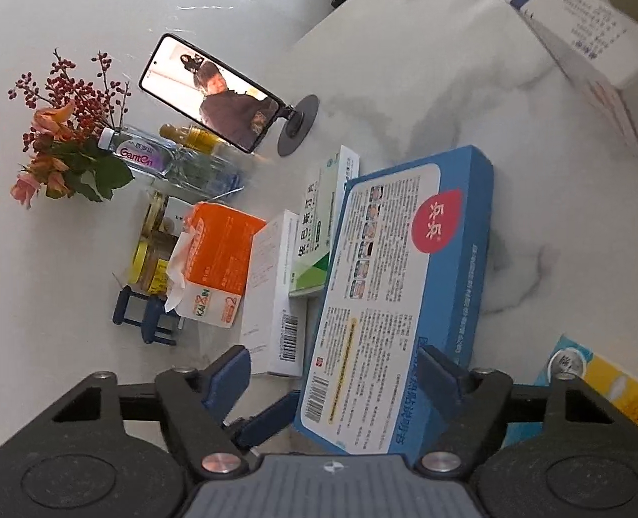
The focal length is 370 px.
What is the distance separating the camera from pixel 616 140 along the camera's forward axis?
122 mm

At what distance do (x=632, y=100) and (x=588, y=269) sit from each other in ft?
0.240

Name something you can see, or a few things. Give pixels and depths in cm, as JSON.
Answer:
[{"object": "yellow-blue packet", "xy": [628, 399], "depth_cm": 8.2}, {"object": "blue box", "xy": [394, 280], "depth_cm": 18.1}]

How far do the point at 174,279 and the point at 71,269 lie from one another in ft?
1.043

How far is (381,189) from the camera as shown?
0.203 metres

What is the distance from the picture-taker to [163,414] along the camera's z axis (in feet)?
0.253

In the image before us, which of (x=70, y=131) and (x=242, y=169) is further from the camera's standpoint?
(x=242, y=169)

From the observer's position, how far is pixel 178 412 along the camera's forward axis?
7.2 centimetres

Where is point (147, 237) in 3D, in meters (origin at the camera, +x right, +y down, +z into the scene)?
(-0.282, -0.036, 0.569)

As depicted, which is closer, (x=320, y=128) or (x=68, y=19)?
(x=320, y=128)

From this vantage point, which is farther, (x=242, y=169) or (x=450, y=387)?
(x=242, y=169)

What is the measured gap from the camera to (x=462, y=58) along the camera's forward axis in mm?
223

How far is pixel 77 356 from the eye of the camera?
0.556m

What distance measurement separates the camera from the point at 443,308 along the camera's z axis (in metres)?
0.157

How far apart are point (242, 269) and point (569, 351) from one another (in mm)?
343

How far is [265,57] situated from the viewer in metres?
0.762

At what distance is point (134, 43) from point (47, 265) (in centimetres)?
46.5

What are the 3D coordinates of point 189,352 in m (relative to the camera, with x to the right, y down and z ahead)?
(-0.194, 0.138, 0.523)
